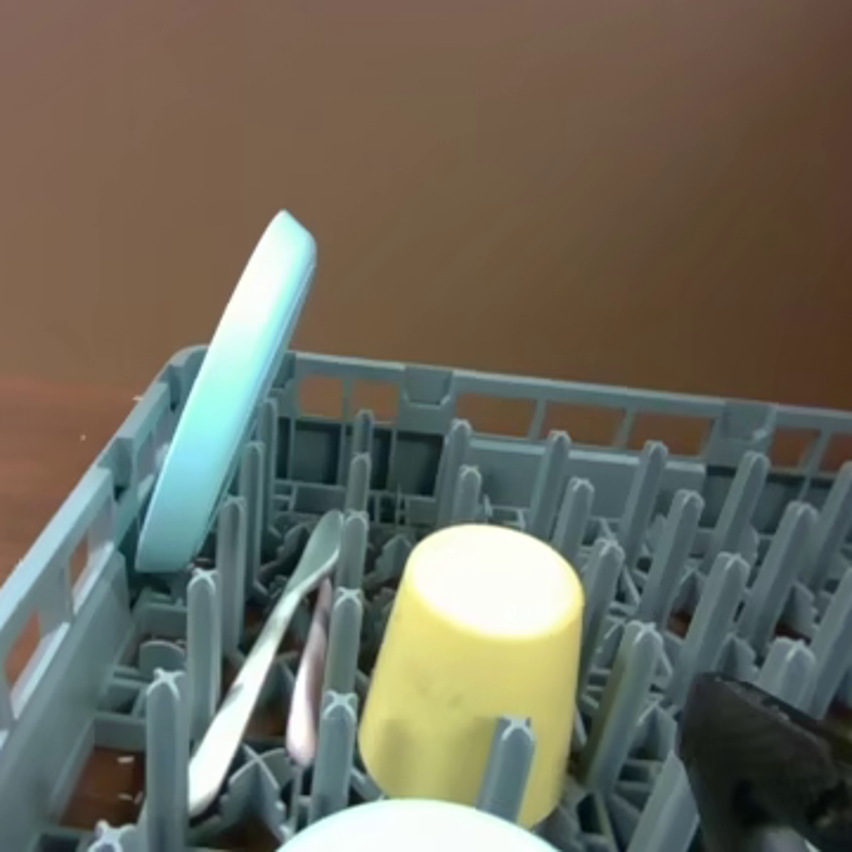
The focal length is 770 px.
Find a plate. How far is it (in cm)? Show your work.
Position in the image: (233, 391)
Edge pixels: (151, 572), (300, 226)
Span in pixels = √((300 - 151)² + (572 - 226)²) = 377 px
Actual span ≈ 15.1 cm
Distance = focal length · actual span / span in pixels = 770 · 15.1 / 377 = 30.8 cm
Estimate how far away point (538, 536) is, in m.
0.43
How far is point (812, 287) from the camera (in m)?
0.55
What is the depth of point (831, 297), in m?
0.55
